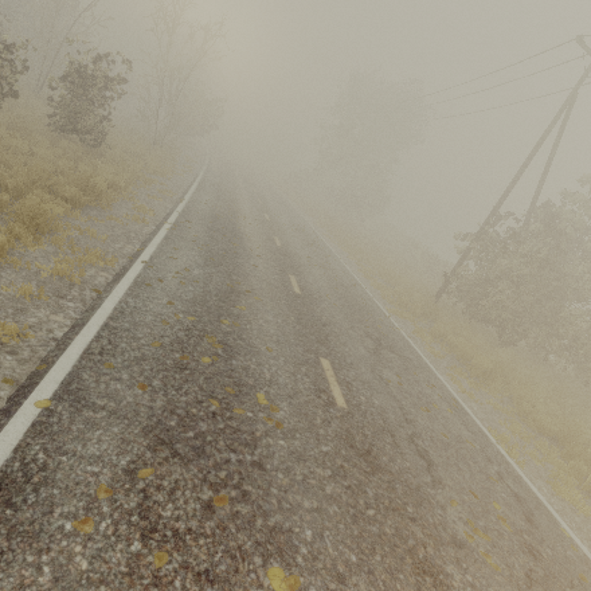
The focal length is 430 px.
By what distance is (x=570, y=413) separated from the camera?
13.5 m

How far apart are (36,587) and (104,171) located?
12.4 metres

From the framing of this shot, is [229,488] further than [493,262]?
No

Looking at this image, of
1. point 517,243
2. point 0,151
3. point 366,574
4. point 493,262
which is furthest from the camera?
point 493,262

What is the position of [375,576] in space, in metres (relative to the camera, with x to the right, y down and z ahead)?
(0.70, 2.48, 3.68)

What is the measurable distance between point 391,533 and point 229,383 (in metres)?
2.61

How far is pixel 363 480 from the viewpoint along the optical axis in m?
4.89

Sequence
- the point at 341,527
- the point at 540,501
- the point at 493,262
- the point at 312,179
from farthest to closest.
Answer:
1. the point at 312,179
2. the point at 493,262
3. the point at 540,501
4. the point at 341,527

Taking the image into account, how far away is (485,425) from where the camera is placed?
9040 millimetres

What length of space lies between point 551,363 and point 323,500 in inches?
741

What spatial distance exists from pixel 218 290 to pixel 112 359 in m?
3.72

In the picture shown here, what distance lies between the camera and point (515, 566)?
4704 millimetres

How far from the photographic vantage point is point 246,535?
3.53 metres

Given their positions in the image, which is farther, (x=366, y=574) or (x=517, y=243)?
(x=517, y=243)

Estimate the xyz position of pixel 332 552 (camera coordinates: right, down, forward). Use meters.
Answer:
(0.33, 2.29, 3.73)

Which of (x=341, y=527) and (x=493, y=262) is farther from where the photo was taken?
(x=493, y=262)

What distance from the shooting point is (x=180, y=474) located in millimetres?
3856

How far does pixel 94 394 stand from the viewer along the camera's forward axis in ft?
14.5

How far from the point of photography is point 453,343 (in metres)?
14.4

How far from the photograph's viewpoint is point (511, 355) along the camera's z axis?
52.7 ft

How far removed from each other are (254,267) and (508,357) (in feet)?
32.7

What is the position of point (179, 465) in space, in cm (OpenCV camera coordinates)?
(-108, 159, 395)

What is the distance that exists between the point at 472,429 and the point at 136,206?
10.5 meters
